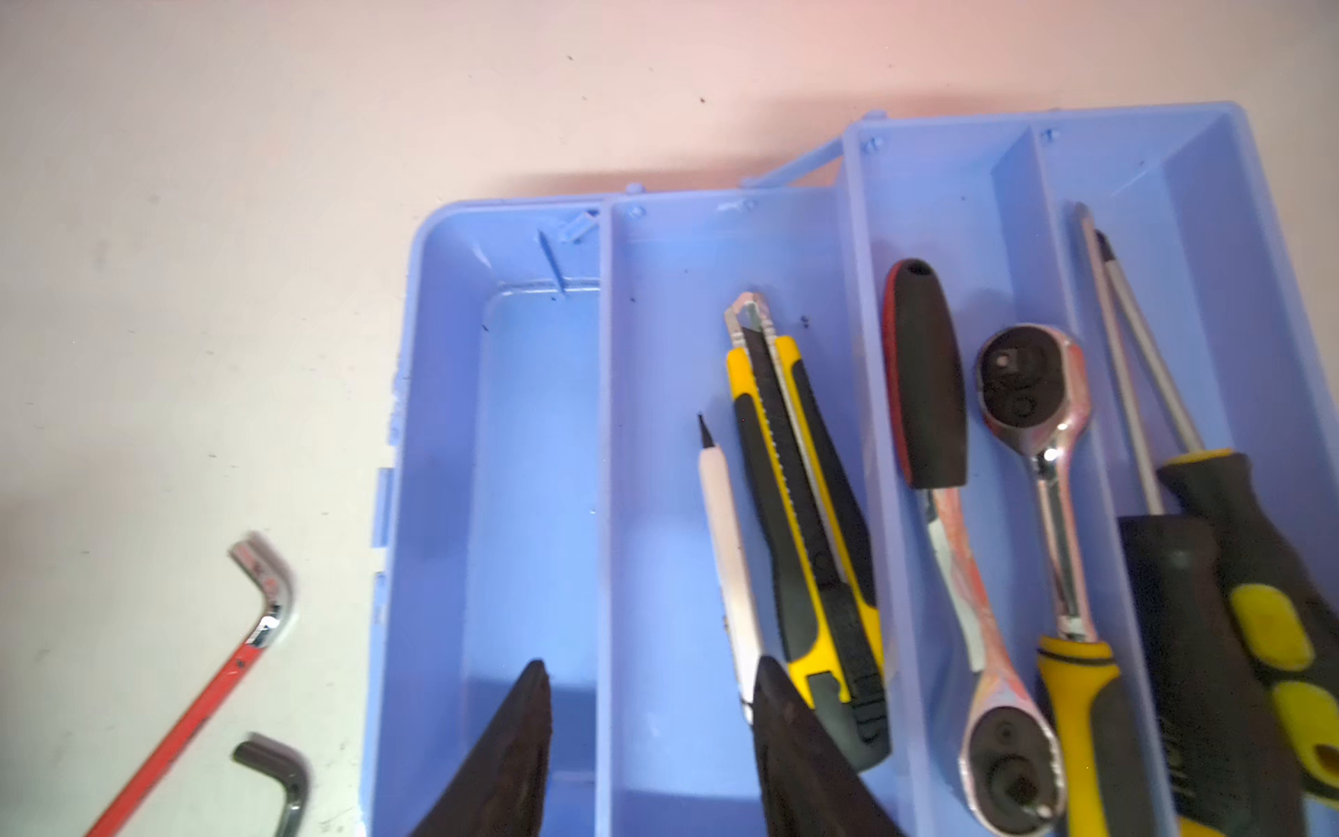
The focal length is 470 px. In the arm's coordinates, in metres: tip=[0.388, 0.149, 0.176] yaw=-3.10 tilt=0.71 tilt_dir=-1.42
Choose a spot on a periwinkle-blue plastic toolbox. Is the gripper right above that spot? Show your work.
Periwinkle-blue plastic toolbox: pixel (541, 521)
Where the gripper would land: (658, 616)
Offset right in the picture ≈ -0.069 m
Offset up in the picture ≈ 0.036 m
Picture right, in the arm's axes = (cos(yaw), sin(yaw)) = (cos(-3.10), sin(-3.10)) = (-0.999, -0.042)
Picture up, in the arm's axes = (-sin(yaw), cos(yaw)) = (0.042, -0.999)
Move = offset right · picture right + offset up · picture up = -0.069 · (-0.999, -0.042) + 0.036 · (0.042, -0.999) = (0.070, -0.033) m
Target = tip + move = (0.388, 0.149) + (0.070, -0.033) = (0.458, 0.116) m
Length of the move = √(0.070² + (-0.033)²) = 0.077 m
Lined up (within 0.02 m)? 0.077 ≥ 0.02, so no
